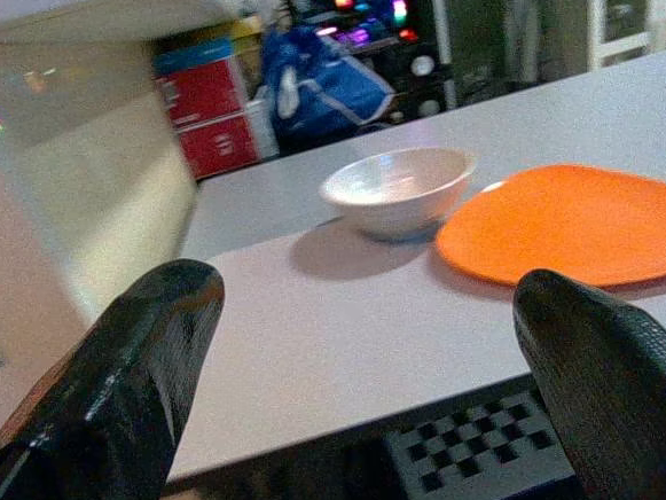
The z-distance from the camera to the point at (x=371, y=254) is 46.6 centimeters.
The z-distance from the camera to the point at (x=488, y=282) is 37.4 centimeters.
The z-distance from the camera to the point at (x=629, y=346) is 6.7 centimeters.
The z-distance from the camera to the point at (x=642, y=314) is 7.3 centimeters.
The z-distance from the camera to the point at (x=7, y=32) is 36.0 centimeters.
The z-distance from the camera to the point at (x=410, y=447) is 80.2 centimeters.
